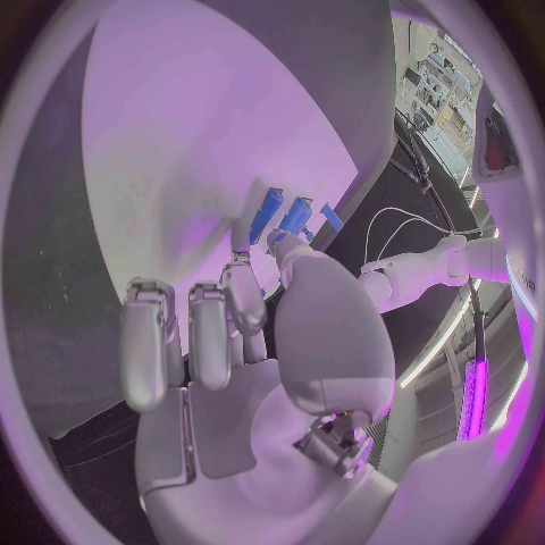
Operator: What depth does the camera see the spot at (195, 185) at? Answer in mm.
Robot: The camera is 81 mm from the spot at (195, 185).
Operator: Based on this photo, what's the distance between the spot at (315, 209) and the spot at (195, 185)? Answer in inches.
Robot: Just about 8.0 in.
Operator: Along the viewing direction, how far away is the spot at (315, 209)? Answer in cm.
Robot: Maybe 23.9 cm.
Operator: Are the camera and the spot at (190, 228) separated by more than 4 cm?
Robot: Yes
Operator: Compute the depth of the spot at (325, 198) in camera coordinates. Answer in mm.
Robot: The camera is 240 mm from the spot at (325, 198).
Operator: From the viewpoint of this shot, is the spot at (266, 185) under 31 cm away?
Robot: Yes
